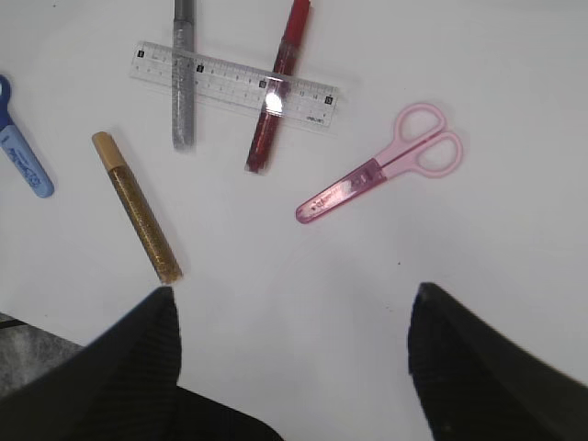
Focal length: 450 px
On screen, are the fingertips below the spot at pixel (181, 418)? Nope.
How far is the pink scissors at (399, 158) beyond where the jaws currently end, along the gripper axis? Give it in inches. 7.7 in.
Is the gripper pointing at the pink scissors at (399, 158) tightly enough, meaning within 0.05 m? Nope.
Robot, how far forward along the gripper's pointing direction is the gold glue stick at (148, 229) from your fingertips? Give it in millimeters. 204 mm.
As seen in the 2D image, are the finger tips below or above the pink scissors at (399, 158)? Below.
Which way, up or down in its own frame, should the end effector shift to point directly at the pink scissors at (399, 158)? Down.
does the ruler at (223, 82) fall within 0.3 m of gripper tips Yep.
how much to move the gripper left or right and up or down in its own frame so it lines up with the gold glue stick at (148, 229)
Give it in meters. Left by 0.104 m / down by 0.084 m.
